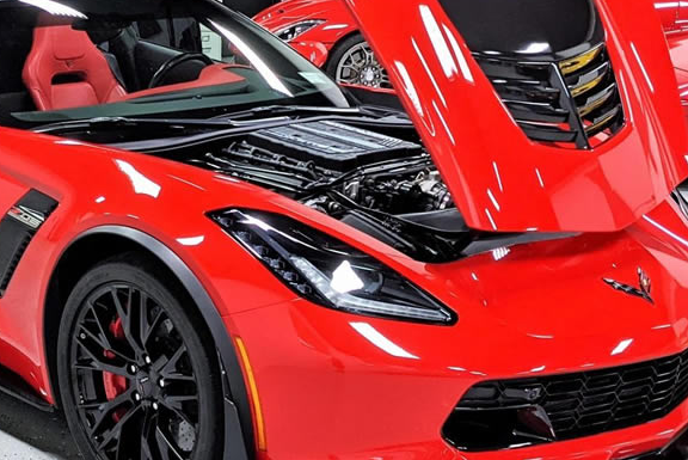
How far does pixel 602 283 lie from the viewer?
2.58 metres

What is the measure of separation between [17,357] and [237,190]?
76cm

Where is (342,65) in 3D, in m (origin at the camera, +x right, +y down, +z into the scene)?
(-0.02, -1.03, 7.65)

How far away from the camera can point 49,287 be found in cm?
269

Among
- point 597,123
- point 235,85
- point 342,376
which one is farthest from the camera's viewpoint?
point 235,85

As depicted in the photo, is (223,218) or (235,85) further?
(235,85)

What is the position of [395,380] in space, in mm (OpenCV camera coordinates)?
(93, 276, 2294)

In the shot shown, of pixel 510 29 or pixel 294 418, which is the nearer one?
pixel 294 418

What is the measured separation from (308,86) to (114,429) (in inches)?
52.8

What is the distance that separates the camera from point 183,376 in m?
2.46

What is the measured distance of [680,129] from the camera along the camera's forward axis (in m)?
3.07

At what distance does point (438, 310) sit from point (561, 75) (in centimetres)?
81

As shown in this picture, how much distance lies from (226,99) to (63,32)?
1.62 feet

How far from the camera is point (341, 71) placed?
7.68 metres

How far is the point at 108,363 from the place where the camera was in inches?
103

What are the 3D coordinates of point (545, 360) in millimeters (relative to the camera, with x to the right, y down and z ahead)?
(374, 243, 2369)

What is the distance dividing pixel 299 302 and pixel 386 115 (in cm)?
128

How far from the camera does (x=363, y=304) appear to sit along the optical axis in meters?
2.34

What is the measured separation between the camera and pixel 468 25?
9.20 ft

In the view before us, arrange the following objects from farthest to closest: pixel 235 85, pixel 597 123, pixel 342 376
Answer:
pixel 235 85 > pixel 597 123 > pixel 342 376

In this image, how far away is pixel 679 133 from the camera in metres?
3.04

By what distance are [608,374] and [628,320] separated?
0.12 metres
